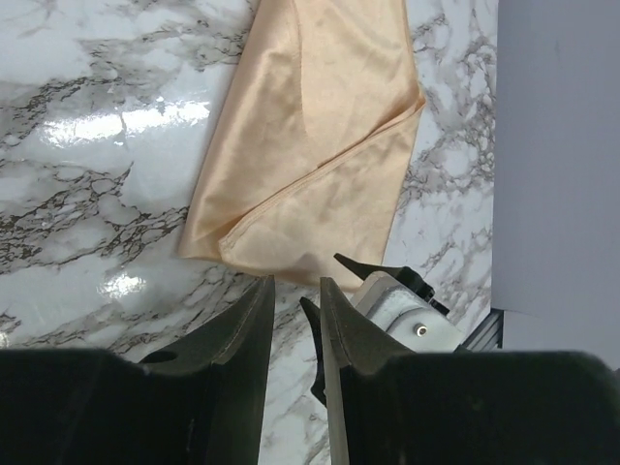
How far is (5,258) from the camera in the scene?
7.91 inches

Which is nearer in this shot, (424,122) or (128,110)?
(128,110)

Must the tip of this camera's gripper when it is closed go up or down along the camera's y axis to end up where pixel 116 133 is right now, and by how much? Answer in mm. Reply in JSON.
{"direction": "up", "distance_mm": 82}

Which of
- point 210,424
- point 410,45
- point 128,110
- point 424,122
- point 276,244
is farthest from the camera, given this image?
point 424,122

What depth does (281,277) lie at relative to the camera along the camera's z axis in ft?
1.098

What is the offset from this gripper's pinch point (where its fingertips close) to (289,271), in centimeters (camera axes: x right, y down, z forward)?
(-1.5, 1.2, 19.0)

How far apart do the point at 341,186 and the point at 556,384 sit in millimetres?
350

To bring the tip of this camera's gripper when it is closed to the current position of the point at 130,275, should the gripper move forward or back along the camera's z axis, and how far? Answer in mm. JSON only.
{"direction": "forward", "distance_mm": 100}

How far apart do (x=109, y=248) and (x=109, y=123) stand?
0.251ft

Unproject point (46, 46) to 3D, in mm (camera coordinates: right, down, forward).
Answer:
(-141, -101, 199)

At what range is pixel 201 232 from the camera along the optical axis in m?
0.270

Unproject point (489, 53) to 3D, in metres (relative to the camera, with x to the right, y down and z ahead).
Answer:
(0.270, -0.280, 0.573)

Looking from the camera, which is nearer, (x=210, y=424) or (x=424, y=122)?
(x=210, y=424)

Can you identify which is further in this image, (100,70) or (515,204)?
(515,204)

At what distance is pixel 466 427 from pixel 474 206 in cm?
64.3

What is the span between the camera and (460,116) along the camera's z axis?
53.7 cm

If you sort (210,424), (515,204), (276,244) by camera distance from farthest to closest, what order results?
1. (515,204)
2. (276,244)
3. (210,424)

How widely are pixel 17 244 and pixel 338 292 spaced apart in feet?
0.617

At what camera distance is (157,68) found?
24.0 cm

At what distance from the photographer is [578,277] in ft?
2.133

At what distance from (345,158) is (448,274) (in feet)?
1.024

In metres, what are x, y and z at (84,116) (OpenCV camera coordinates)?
(-0.131, -0.069, 0.216)

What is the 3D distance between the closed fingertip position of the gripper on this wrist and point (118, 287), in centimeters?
15.3

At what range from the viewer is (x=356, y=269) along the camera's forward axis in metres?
0.297

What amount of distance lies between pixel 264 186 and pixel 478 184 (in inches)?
17.23

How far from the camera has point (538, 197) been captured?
64.8 cm

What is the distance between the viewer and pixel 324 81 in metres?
0.341
